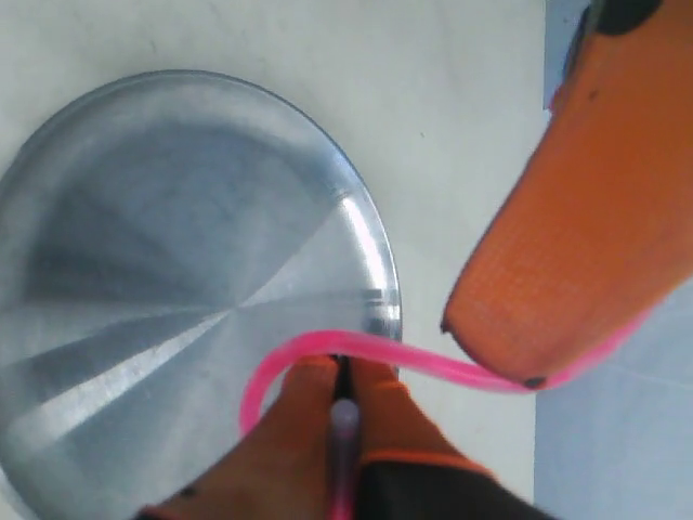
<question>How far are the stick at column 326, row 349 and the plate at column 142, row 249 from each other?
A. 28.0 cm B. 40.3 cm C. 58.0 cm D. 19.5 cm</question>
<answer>D.</answer>
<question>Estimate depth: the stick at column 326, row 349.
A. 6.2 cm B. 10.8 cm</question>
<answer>B.</answer>
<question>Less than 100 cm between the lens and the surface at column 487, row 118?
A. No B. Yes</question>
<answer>B.</answer>
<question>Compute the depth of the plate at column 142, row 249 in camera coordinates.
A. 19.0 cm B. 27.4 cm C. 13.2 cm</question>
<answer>B.</answer>
